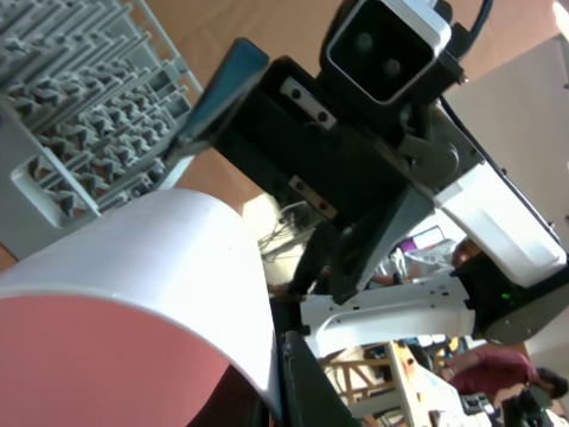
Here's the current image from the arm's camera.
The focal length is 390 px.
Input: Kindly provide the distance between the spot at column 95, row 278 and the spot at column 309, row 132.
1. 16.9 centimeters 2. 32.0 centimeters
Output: 1.
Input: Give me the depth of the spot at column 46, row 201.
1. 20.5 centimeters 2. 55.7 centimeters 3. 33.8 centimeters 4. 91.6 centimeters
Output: 3.
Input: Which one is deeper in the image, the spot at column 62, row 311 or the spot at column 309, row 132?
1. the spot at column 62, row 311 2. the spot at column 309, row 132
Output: 2.
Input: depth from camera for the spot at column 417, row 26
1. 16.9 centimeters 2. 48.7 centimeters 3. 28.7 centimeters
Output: 1.
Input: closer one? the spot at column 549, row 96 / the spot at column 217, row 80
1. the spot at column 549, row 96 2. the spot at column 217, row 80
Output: 2.
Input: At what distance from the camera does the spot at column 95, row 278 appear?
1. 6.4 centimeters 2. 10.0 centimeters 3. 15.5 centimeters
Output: 1.
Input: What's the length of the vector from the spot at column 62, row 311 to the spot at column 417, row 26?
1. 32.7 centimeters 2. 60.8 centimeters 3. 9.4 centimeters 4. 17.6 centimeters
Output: 4.
